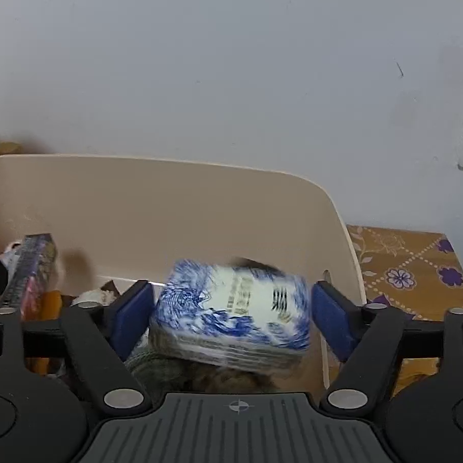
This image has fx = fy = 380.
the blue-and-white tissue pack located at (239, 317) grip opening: 3.6 cm
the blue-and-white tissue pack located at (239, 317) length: 5.3 cm
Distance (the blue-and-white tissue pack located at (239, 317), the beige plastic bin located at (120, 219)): 20.2 cm
